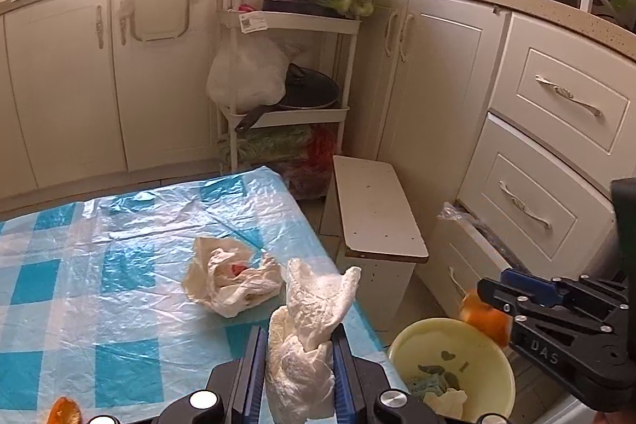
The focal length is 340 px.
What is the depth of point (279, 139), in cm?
95.0
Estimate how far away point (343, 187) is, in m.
0.755
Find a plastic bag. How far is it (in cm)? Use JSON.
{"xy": [257, 76], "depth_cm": 76.1}
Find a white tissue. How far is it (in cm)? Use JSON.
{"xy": [218, 286], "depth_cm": 25.6}
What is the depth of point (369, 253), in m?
0.607
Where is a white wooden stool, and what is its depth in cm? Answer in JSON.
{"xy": [366, 209], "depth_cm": 70.3}
